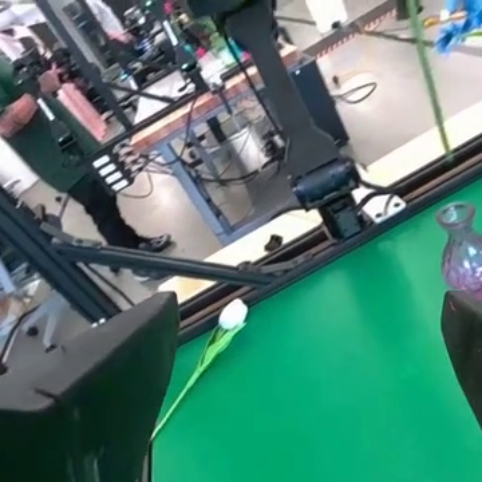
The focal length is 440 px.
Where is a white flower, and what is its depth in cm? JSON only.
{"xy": [233, 315], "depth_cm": 60.0}
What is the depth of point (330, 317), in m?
0.56
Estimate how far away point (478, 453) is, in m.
0.36
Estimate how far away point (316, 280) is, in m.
0.62
